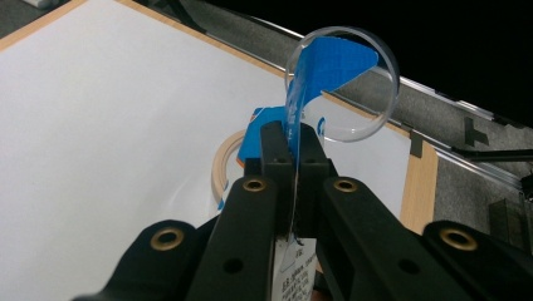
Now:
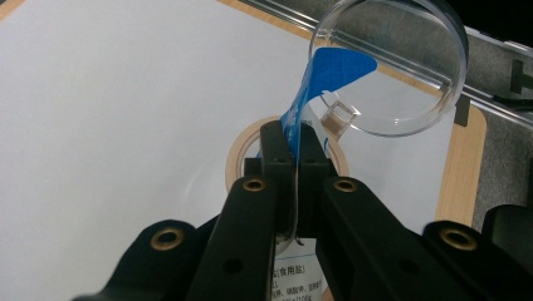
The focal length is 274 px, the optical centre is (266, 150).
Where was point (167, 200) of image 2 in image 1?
[152, 208]
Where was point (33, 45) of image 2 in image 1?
[39, 67]
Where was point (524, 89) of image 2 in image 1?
[477, 142]
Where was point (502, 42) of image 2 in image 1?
[454, 101]
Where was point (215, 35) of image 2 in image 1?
[206, 71]
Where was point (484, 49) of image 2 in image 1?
[440, 107]
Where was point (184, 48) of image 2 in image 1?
[177, 79]
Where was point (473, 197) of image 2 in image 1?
[430, 218]
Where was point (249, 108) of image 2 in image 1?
[233, 132]
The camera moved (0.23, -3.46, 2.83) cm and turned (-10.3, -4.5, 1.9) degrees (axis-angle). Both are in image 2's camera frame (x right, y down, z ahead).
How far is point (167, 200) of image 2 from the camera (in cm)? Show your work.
Match in image 1: (152, 208)
Lens distortion: small
Corrected for the turn = (152, 208) rotated by (10.3, 4.5, -1.9) degrees = (180, 160)
Parallax in y = 160 - 200 = -40 px
Pixels from centre = 160 - 150 = 10 px
Depth = (focal length * move down - pixels from centre * move ahead) / parallax = (274 * (-3.46) - 10 * 2.83) / (-40) = (-948.04 - 28.3) / (-40) = -976.34 / (-40) = 24.4 cm
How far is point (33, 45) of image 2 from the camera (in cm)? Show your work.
Match in image 1: (39, 67)
Lens distortion: small
Corrected for the turn = (39, 67) rotated by (10.3, 4.5, -1.9) degrees = (56, 24)
Parallax in x = 56 - 33 = 23 px
Pixels from centre = 56 - 266 = -210 px
Depth = (focal length * move right - pixels from centre * move ahead) / parallax = (274 * 0.23 - (-210) * 2.83) / 23 = (63.02 - (-594.3)) / 23 = 657.32 / 23 = 28.6 cm
